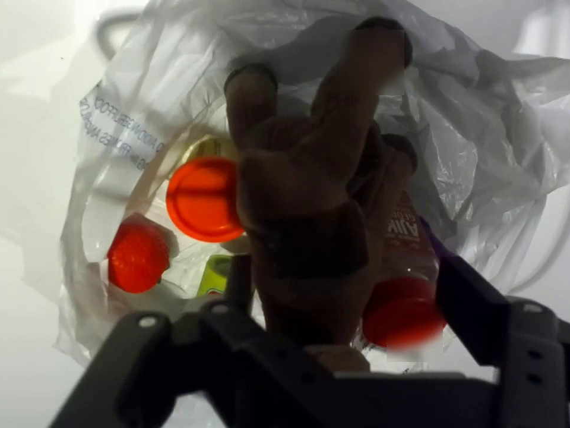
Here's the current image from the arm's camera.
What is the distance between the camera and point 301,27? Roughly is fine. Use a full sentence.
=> The camera sees point 301,27 at a depth of 0.23 meters.
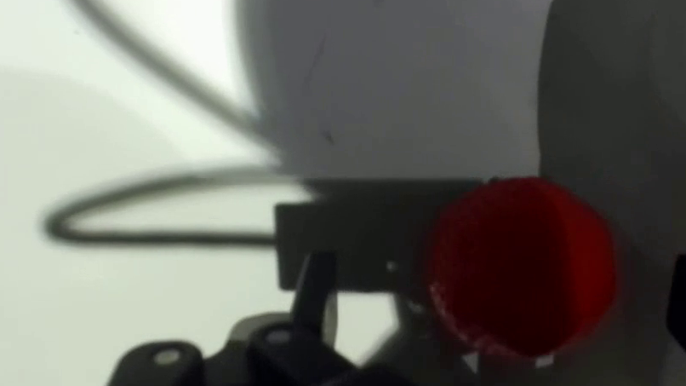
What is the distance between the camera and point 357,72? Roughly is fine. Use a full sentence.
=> The camera sees point 357,72 at a depth of 0.16 meters.
